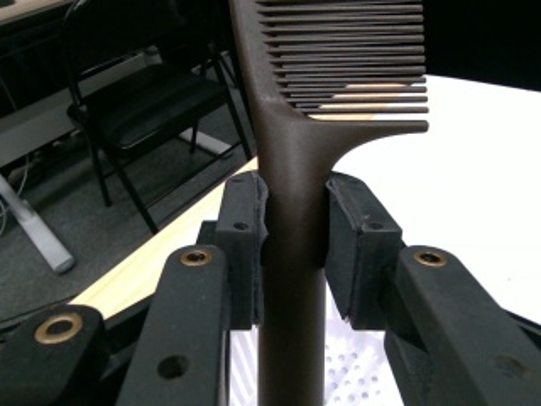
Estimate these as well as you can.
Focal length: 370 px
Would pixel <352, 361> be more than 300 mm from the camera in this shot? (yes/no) no
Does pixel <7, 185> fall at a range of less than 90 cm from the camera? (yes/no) no
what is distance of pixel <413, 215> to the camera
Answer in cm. 31.2 cm
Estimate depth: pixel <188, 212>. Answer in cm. 38.4 cm
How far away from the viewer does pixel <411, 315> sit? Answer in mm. 67 mm
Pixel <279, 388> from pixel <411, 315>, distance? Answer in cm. 5.4 cm
